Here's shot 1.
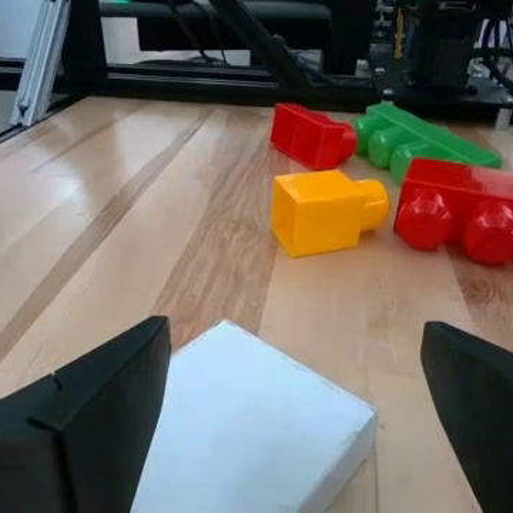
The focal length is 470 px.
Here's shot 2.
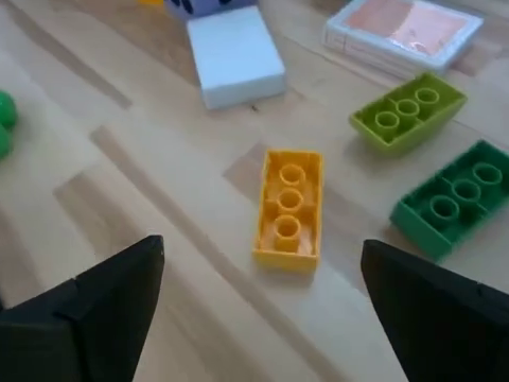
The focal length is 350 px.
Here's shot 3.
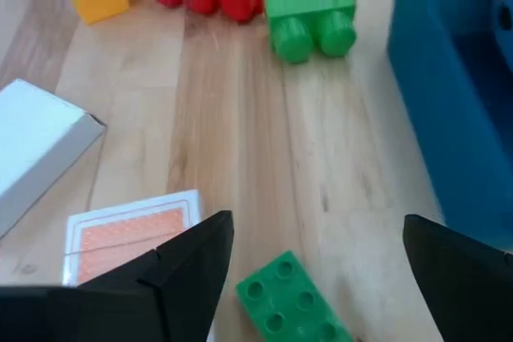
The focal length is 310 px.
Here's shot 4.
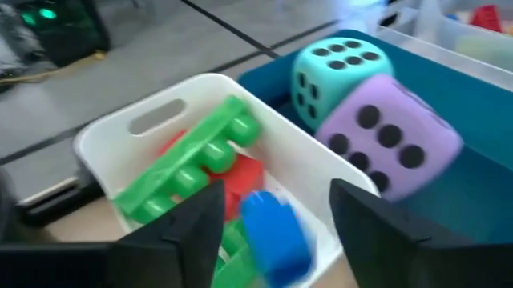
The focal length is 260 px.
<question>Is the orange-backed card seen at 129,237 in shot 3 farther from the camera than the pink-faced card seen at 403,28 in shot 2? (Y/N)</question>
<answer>N</answer>
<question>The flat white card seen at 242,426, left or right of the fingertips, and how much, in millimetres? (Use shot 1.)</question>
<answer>14 mm to the left</answer>
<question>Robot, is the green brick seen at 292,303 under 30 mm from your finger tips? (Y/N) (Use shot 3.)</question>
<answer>N</answer>
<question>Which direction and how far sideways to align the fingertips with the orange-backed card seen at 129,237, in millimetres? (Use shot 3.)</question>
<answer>91 mm to the left</answer>
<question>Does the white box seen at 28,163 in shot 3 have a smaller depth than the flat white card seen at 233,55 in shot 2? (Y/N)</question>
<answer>Y</answer>
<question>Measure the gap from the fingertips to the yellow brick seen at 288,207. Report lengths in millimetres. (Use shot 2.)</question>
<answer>about 77 mm</answer>
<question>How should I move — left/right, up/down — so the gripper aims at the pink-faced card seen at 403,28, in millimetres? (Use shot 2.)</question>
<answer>113 mm to the right, then 79 mm up</answer>
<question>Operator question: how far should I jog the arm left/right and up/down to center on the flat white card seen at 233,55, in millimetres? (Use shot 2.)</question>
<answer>10 mm to the left, then 60 mm up</answer>
